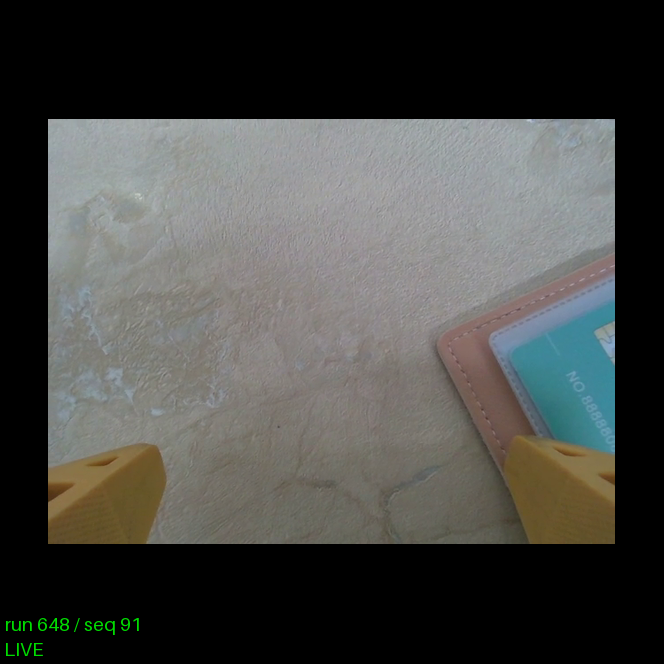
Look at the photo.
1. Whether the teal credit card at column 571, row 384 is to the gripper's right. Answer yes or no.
Yes.
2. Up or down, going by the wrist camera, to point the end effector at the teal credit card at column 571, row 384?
Up.
